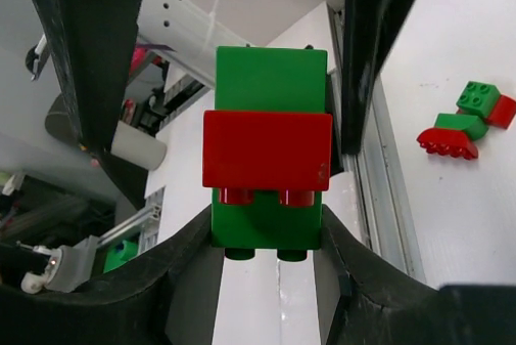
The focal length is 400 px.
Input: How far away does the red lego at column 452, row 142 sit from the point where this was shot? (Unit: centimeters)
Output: 44.2 cm
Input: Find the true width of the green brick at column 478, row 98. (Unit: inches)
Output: 1.4 in
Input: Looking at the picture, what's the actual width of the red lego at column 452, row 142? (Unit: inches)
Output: 1.1 in
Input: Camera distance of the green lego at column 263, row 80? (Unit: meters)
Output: 0.113 m
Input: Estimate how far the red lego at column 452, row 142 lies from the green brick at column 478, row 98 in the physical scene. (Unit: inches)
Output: 2.1 in
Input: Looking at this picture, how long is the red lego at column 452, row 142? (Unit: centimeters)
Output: 6.3 cm
